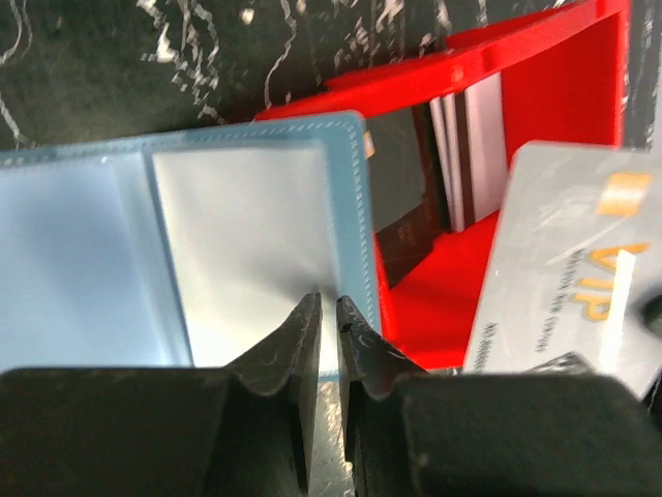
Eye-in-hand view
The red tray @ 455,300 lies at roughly 197 mm from the camera.
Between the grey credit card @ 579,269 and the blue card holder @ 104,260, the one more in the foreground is the grey credit card.
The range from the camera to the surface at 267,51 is 162 mm.
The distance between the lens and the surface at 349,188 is 132 mm.
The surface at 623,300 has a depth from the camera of 109 mm.
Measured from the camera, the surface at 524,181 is 102 mm away.
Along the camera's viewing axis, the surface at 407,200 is 209 mm out.
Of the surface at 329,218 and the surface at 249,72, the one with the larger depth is the surface at 249,72.
